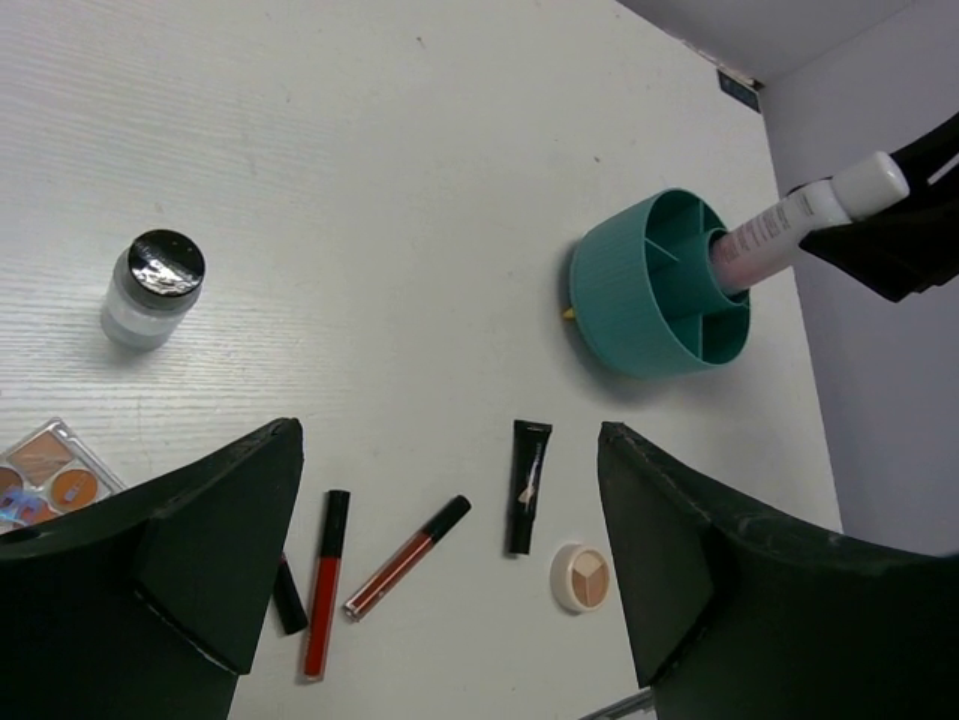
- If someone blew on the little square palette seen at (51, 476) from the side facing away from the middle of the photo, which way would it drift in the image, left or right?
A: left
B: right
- B
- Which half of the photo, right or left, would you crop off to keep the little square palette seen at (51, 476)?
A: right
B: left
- A
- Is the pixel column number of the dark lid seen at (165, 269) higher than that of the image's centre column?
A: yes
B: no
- B
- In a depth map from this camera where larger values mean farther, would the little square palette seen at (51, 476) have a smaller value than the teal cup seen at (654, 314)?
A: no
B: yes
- B
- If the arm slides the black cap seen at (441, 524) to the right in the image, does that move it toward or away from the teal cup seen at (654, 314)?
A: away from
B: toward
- B
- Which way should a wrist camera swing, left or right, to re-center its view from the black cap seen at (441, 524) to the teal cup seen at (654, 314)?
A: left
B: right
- B
